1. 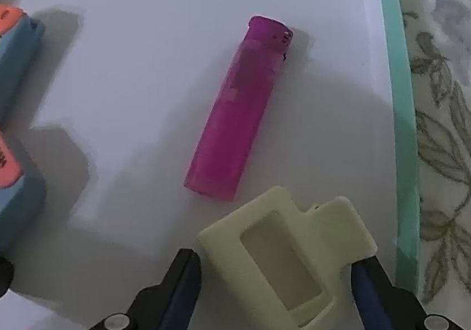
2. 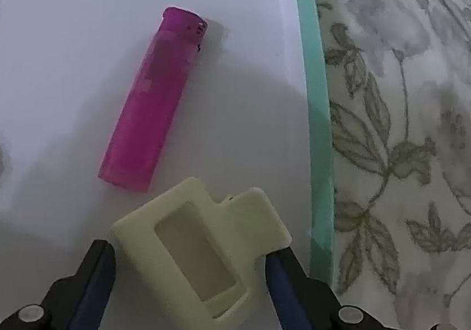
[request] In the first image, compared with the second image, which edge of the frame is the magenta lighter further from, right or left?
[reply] Left.
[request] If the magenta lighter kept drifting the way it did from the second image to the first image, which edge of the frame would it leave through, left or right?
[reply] Right.
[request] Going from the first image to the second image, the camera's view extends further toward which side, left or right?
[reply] Right.
